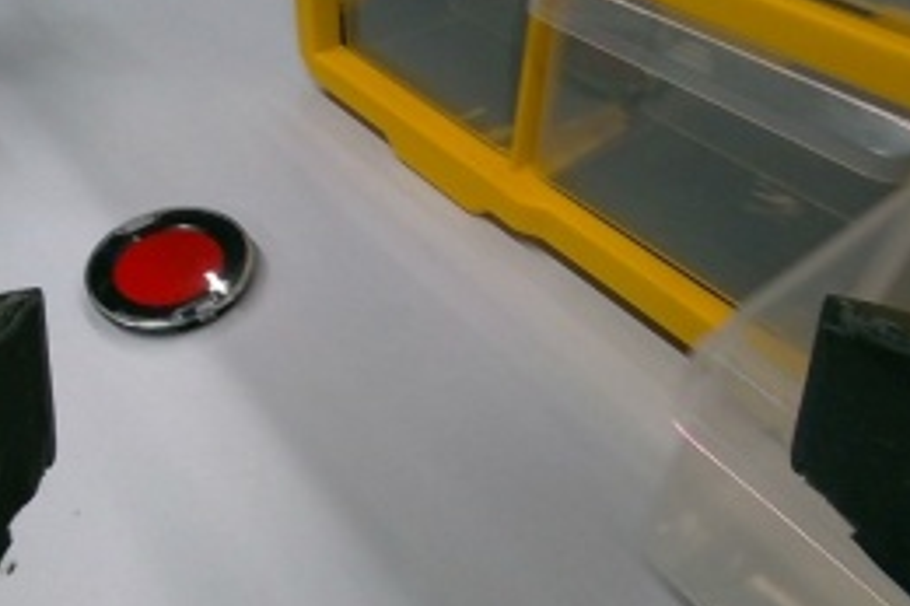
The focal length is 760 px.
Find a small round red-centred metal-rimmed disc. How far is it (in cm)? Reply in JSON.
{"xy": [169, 274], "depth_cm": 27.9}
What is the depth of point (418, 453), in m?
0.229
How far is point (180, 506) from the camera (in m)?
0.220
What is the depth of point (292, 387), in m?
0.249
